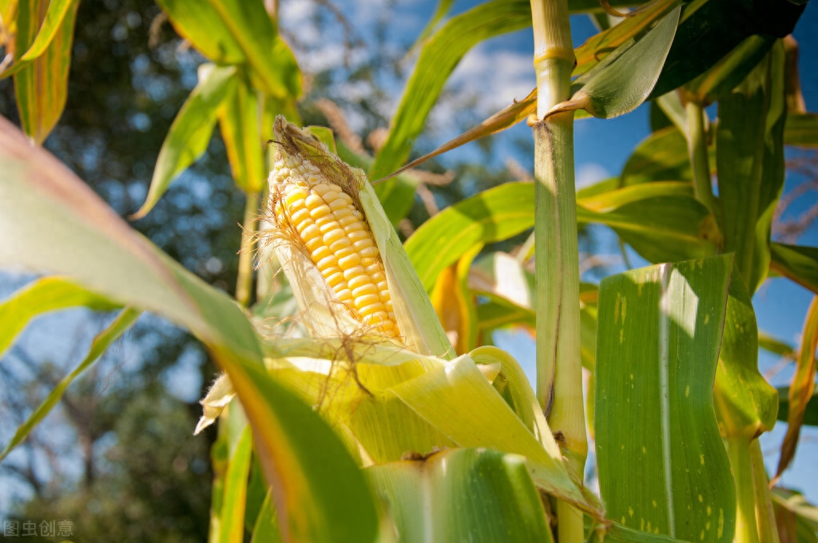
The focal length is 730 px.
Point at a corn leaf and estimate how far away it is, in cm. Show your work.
Location: (516, 216)
Opposite edges: (415, 231), (712, 221)
Size in pixels = √((712 − 415)² + (231 − 221)²) = 297 px
Real size ≈ 27.6 cm
Distance = focal length × real size ÷ size in pixels = 730 × 27.6 ÷ 297 = 67.8 cm
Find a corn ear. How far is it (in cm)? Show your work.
Location: (318, 269)
Opposite edges: (274, 125), (421, 354)
Size in pixels = √((421 − 274)² + (354 − 125)²) = 272 px
Real size ≈ 18.1 cm
Distance = focal length × real size ÷ size in pixels = 730 × 18.1 ÷ 272 = 48.6 cm
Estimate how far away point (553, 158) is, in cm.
45.1
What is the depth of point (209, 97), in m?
0.93
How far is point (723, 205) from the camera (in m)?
0.63
